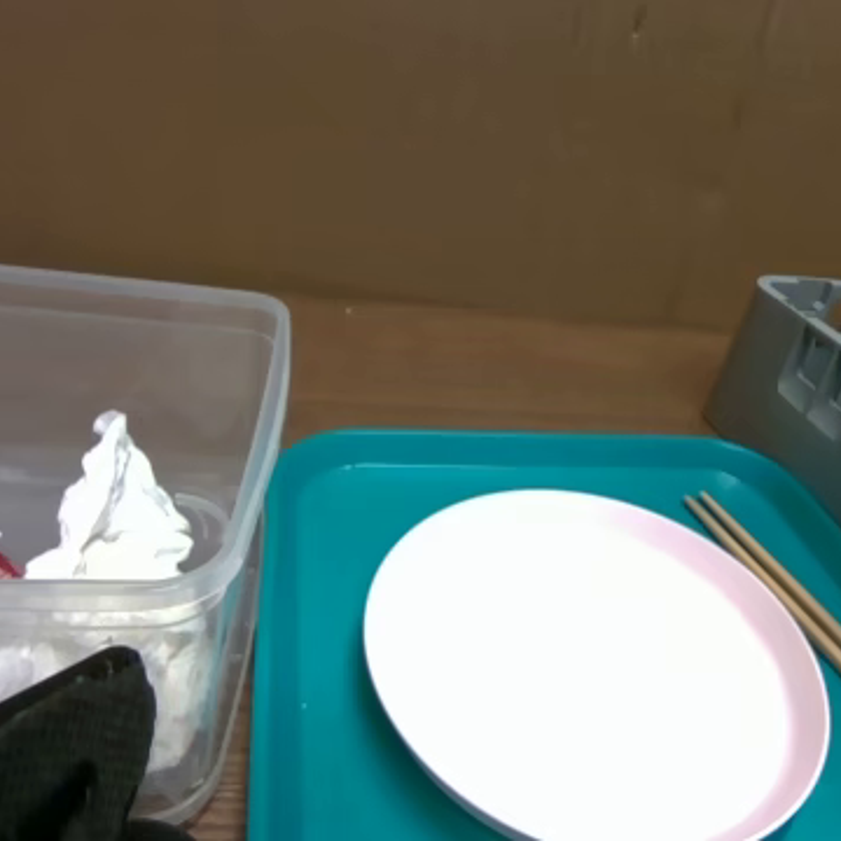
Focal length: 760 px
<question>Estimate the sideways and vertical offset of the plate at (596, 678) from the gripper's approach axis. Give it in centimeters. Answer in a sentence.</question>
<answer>To line the gripper up with the plate at (596, 678) in its own frame, it should move 3.3 centimeters right and 15.8 centimeters down.</answer>
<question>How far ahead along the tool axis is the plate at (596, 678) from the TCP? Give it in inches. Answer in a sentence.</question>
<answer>Ignoring sideways offset, the plate at (596, 678) is ahead of the fingertips along the gripper's axis by 6.4 inches.</answer>
